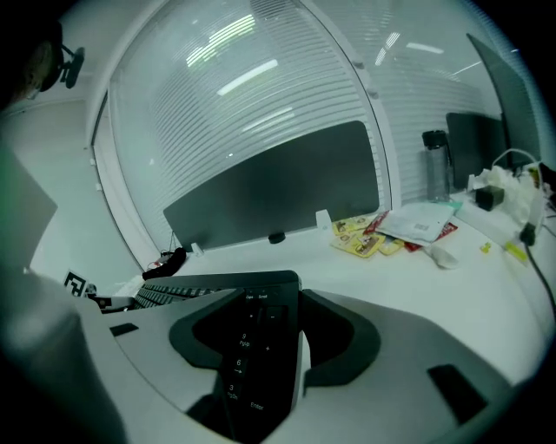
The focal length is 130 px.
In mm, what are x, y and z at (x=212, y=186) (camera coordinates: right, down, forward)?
(-202, -116, 373)

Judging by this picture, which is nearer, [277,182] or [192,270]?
[277,182]

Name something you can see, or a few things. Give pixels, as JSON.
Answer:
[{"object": "keyboard", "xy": [253, 339]}]

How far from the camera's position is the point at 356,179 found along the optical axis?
0.278 meters

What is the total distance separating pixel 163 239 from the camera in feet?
1.975

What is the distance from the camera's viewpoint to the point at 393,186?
271 mm

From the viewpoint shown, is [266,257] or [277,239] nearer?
[266,257]

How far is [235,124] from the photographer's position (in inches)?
12.01

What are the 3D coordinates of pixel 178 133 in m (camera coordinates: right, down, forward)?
(-0.351, -0.324, 0.341)

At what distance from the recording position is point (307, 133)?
281mm

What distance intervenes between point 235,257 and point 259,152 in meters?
0.316

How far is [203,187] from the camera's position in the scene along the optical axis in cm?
38.1

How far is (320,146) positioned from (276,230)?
0.831 feet

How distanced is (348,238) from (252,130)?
0.362 metres

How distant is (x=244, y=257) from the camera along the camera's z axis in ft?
1.211

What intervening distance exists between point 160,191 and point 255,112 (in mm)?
524

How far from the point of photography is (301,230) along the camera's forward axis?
1.222ft

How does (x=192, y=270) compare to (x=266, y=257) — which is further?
(x=192, y=270)
